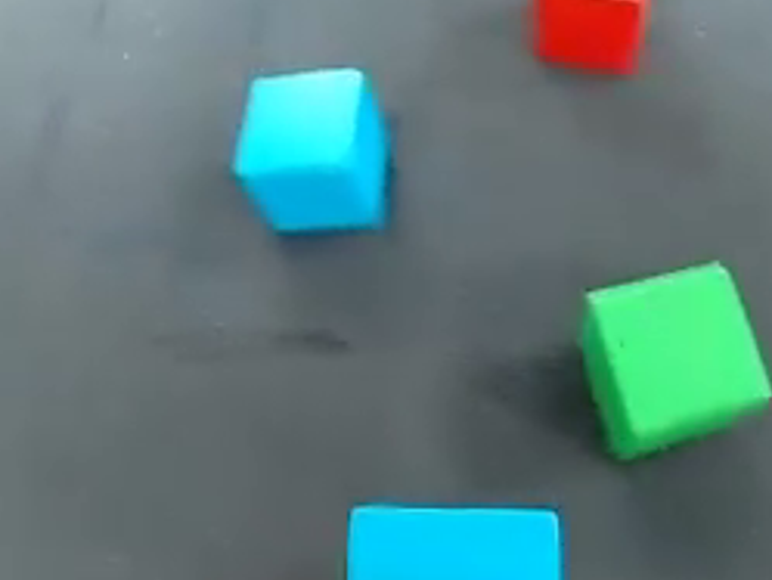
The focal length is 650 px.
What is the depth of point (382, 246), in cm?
17.0
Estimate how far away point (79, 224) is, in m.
0.185
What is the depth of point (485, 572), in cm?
9.0
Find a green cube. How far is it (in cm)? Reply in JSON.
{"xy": [665, 339], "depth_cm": 12.6}
